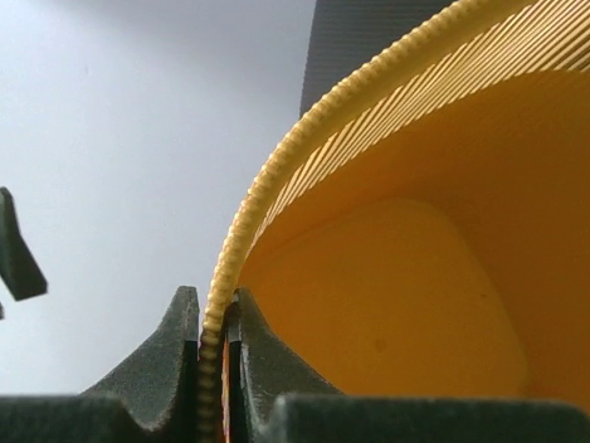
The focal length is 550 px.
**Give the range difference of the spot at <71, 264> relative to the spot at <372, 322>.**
Depth-wise, the spot at <71, 264> exceeds the spot at <372, 322> by 54.9 cm.

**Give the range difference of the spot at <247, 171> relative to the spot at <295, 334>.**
Depth-wise, the spot at <247, 171> exceeds the spot at <295, 334> by 52.2 cm.

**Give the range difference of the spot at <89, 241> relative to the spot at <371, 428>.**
Depth-wise, the spot at <89, 241> exceeds the spot at <371, 428> by 72.0 cm.

